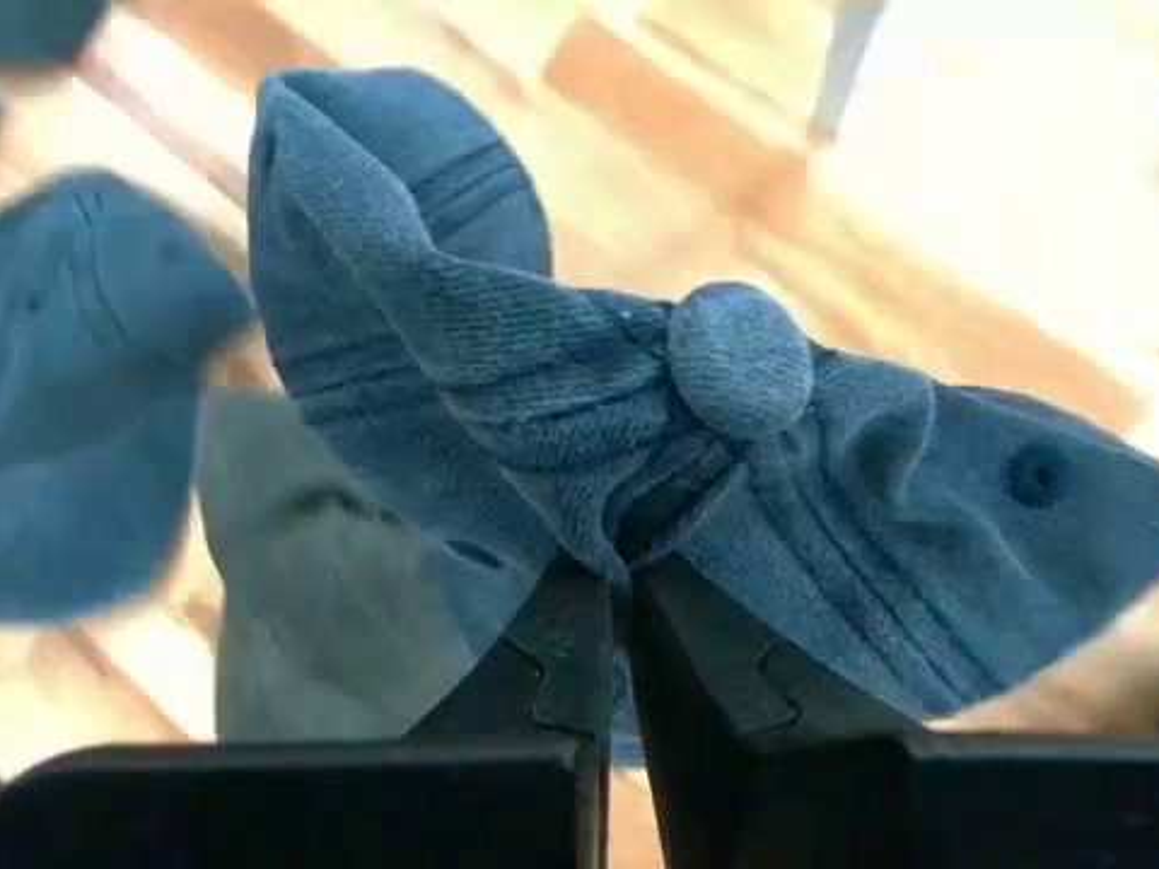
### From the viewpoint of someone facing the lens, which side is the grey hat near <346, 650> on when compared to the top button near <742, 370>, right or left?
right

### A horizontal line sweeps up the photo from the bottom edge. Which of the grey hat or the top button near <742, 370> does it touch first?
the grey hat

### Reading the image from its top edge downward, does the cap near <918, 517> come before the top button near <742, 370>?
no

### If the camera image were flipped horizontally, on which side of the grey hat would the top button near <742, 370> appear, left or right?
left

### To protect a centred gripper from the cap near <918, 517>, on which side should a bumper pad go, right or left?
right

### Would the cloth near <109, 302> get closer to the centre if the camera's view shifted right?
no

